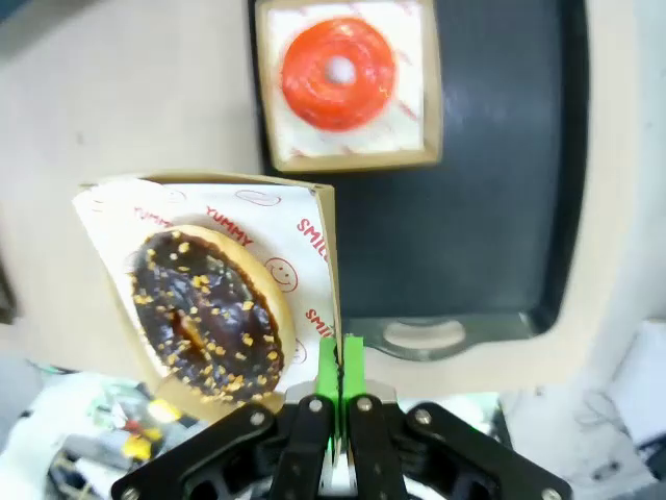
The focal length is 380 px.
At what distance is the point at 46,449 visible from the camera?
550 millimetres

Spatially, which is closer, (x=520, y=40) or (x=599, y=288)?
(x=520, y=40)

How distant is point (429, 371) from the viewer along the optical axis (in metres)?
0.419

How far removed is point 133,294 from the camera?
0.476 feet

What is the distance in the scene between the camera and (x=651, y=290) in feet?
4.101

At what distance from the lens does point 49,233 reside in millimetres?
392

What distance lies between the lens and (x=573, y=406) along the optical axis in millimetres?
1603

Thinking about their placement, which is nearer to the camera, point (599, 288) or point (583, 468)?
point (599, 288)

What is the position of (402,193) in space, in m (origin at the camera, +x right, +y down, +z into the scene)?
(0.057, -0.058, 0.328)

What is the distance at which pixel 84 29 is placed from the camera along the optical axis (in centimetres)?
27.8

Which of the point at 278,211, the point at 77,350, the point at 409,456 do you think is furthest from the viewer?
the point at 77,350

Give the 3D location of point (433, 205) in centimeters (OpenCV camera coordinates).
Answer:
(8.6, -4.8, 33.0)

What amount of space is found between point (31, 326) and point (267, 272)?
0.606m

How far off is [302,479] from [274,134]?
0.866 feet

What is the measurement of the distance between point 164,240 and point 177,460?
0.081m

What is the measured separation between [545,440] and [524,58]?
7.081 feet

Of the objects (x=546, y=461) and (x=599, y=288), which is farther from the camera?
(x=546, y=461)

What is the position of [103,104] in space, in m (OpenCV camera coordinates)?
(-0.242, -0.159, 0.315)

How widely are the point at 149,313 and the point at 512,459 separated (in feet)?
0.471

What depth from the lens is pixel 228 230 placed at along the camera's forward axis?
0.438ft

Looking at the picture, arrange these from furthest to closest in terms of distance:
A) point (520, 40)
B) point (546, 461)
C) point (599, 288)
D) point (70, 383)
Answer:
point (546, 461) → point (70, 383) → point (599, 288) → point (520, 40)

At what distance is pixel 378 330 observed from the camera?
384 millimetres

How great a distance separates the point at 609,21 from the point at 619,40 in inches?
0.81
